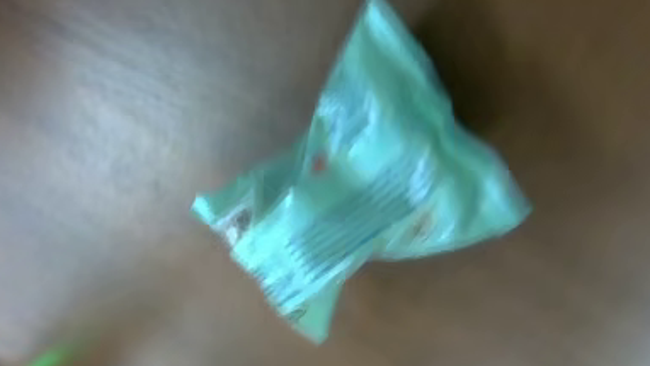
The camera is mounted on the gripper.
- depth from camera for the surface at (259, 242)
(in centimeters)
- 20.9cm.
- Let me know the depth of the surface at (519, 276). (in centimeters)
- 21.0cm.
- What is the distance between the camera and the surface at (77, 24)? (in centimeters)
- 27.6cm.
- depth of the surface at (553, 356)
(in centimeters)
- 21.6cm.
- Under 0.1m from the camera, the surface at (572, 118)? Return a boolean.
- False
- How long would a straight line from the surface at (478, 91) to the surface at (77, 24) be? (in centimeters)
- 19.3cm.
